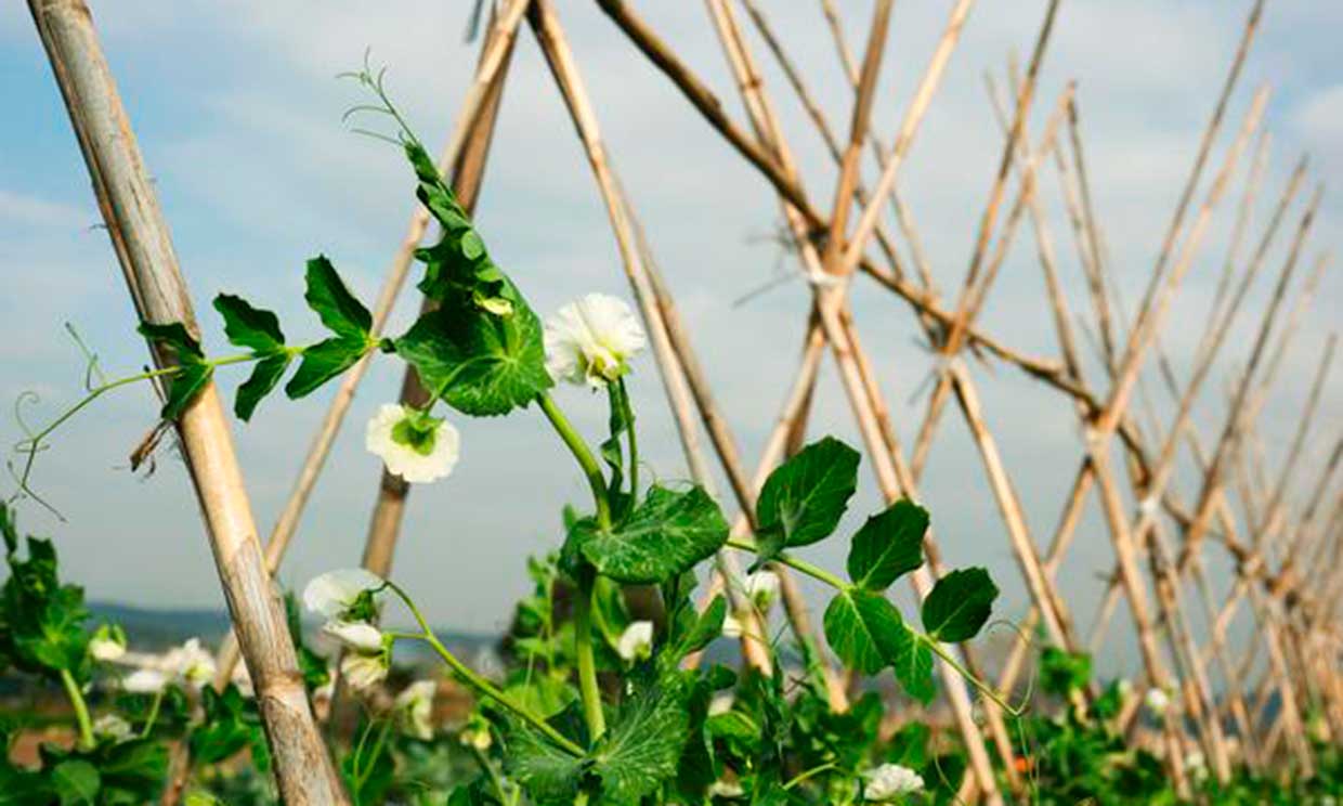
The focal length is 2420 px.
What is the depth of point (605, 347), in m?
0.861
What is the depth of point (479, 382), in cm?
82.7
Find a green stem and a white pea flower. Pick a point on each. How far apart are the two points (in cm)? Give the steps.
Green stem: pixel (586, 572), depth ~ 83.8 cm
White pea flower: pixel (592, 340), depth ~ 86.0 cm
Difference in the image plane ~ 8.1 cm
Depth difference = 86.0 - 83.8 = 2.2 cm
Distance = sqrt(difference in the image plane**2 + depth difference**2) = sqrt(8.1**2 + 2.2**2) = 8.4 cm
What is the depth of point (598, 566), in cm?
81.0
